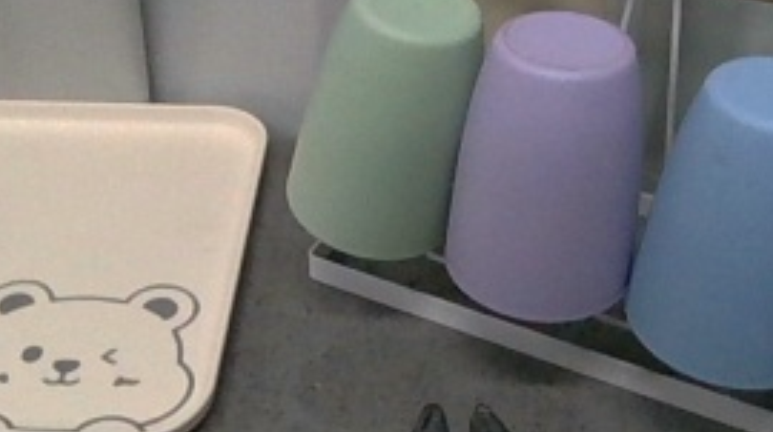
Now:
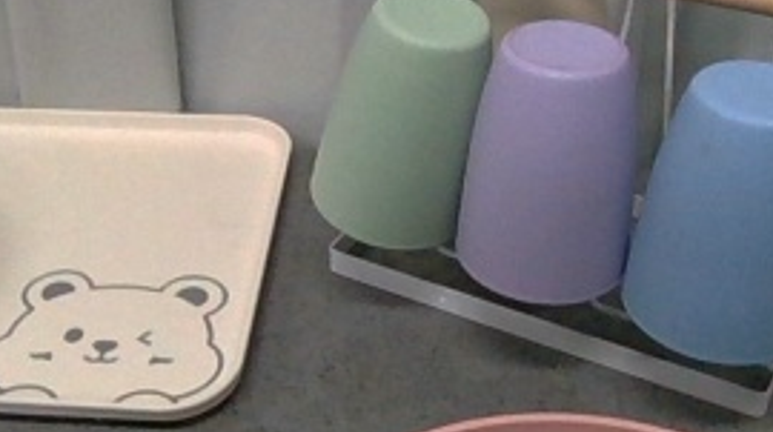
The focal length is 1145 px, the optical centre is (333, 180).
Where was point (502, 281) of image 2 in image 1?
[497, 297]
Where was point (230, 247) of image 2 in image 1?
[202, 253]
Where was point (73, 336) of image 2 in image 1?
[31, 354]
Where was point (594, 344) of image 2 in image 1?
[594, 359]
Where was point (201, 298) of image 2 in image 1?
[171, 311]
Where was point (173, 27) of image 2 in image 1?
[139, 13]
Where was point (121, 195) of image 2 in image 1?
[85, 196]
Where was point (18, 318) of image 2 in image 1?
out of view
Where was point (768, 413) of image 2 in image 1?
out of view
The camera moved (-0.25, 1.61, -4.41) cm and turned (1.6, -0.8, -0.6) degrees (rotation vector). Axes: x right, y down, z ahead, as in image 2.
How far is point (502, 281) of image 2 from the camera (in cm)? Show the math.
Match in image 1: (497, 297)
Lens distortion: small
Without the rotation = (497, 297) rotated by (-1.6, 0.8, 0.6) degrees = (513, 331)
Parallax in y = 331 - 281 = 50 px
Pixels from centre = 331 - 180 = 151 px
Depth = (focal length * move down - pixels from centre * move ahead) / parallax = (1145 * 1.61 - 151 * (-4.41)) / 50 = (1843.45 - (-665.91)) / 50 = 2509.36 / 50 = 50.2 cm
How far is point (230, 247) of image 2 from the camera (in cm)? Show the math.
Match in image 1: (202, 253)
Lens distortion: small
Without the rotation = (202, 253) rotated by (-1.6, 0.8, 0.6) degrees = (217, 284)
Parallax in y = 284 - 247 = 37 px
Pixels from centre = 284 - 180 = 104 px
Depth = (focal length * move down - pixels from centre * move ahead) / parallax = (1145 * 1.61 - 104 * (-4.41)) / 37 = (1843.45 - (-458.64)) / 37 = 2302.09 / 37 = 62.2 cm
